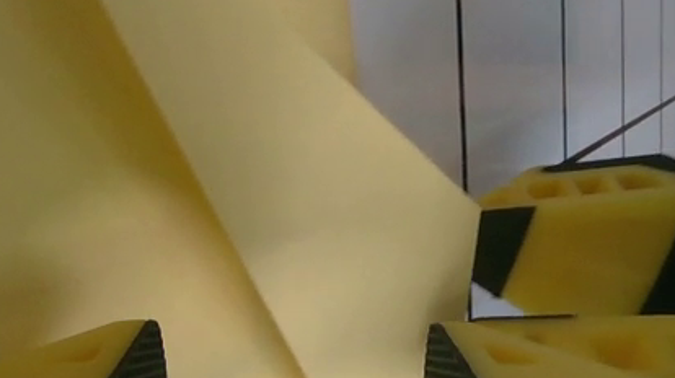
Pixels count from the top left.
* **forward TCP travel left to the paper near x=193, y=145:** 23 mm
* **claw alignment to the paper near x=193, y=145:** left: 17 mm, then up: 21 mm
